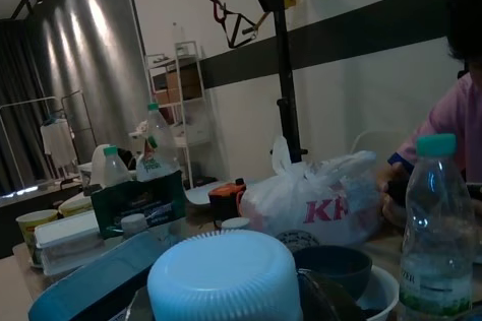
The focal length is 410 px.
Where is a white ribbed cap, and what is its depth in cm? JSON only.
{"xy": [223, 290], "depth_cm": 6.9}
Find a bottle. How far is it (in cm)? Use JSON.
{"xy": [439, 242], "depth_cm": 36.3}
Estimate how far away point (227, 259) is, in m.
0.076
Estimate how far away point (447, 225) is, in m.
0.358
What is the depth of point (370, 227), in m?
0.688
